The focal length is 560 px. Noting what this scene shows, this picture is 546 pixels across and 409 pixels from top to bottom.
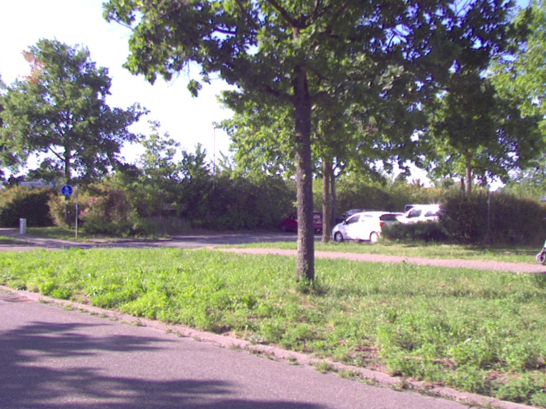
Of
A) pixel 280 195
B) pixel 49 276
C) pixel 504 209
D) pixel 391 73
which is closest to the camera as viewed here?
pixel 391 73

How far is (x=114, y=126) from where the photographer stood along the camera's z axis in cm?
3118

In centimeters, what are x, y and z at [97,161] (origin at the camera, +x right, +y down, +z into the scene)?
(-1024, -245, 3270)

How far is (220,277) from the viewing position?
1145 cm

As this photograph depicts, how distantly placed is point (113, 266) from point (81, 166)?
56.2ft

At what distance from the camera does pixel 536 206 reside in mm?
23793

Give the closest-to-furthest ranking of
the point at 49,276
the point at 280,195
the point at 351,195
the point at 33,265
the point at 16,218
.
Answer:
the point at 49,276 → the point at 33,265 → the point at 16,218 → the point at 280,195 → the point at 351,195

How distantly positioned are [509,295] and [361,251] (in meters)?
9.36

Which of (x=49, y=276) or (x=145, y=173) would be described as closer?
(x=49, y=276)

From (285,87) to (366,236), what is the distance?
1673cm

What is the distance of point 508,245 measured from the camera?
2212 centimetres

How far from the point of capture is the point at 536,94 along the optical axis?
14294 mm

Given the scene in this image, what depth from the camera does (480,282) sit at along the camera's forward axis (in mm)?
10951

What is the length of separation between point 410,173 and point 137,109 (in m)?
21.0

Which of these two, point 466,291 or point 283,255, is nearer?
point 466,291

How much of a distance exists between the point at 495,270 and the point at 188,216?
90.7 feet

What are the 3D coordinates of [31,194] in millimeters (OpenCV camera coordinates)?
(-16276, -682, 37834)

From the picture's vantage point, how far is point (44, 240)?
98.3 feet

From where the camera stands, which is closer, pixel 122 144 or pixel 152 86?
pixel 152 86

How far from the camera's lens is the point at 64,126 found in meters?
33.9

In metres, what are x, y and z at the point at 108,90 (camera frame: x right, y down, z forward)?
(-9.55, -6.41, 32.37)

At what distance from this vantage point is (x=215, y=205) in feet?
126

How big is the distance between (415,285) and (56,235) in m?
25.8
